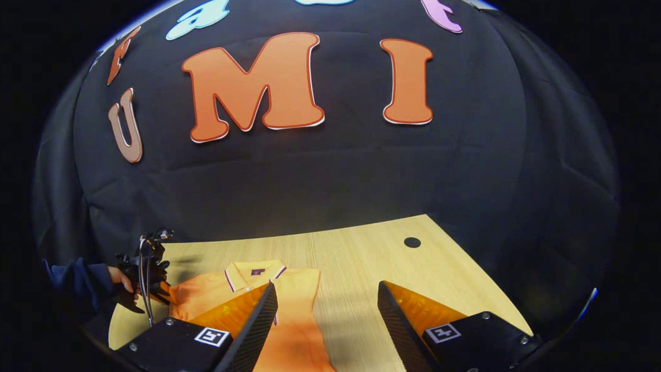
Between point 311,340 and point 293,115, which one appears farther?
point 293,115

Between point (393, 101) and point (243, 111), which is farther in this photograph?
point (393, 101)

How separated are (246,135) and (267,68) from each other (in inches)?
7.62

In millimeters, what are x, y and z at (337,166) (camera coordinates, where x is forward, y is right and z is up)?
(534, 18, 61)

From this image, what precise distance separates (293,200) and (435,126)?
49.7 cm

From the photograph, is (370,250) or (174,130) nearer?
(174,130)

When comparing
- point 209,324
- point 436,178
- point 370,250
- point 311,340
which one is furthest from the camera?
point 436,178

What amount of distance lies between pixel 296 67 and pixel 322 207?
0.45 m

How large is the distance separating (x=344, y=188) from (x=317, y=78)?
0.35 meters

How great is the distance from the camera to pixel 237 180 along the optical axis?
0.50m

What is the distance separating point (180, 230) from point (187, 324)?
2.264 ft

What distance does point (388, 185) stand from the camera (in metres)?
0.60

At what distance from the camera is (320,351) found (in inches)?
9.48

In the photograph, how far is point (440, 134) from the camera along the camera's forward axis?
0.53 meters

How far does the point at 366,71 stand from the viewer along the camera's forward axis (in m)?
0.41

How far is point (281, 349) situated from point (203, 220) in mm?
501

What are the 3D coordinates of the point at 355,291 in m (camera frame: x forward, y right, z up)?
(0.396, 0.061, -0.274)

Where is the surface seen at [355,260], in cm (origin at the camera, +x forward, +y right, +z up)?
(50.4, 6.9, -22.9)

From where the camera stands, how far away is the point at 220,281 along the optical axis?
0.40 m

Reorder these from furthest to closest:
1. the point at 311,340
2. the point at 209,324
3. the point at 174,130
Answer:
the point at 174,130 > the point at 311,340 > the point at 209,324

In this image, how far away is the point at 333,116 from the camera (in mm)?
460

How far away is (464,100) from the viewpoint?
19.23 inches

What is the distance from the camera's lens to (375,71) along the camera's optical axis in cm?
41.8
